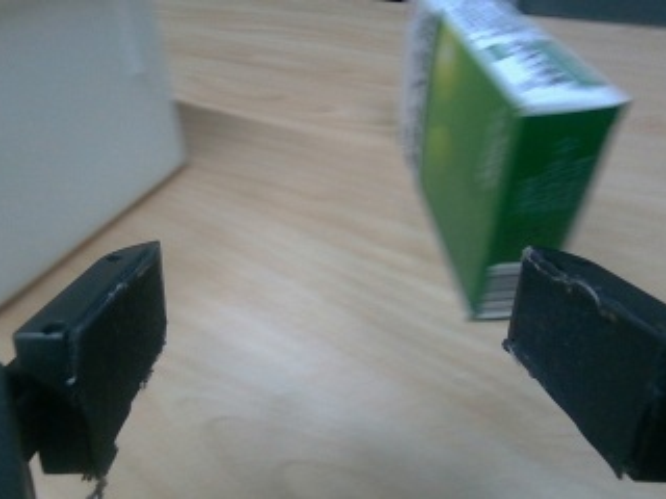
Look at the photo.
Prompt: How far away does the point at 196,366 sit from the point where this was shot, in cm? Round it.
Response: Its depth is about 17 cm.

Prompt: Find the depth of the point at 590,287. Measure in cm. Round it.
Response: Maybe 8 cm.

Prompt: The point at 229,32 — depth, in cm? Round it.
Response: It's 45 cm away.

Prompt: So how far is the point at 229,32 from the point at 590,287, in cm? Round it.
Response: Around 46 cm, point to point.

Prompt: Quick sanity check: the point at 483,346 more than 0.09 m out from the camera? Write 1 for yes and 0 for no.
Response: 1

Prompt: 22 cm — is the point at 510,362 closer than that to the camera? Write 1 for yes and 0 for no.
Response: 1

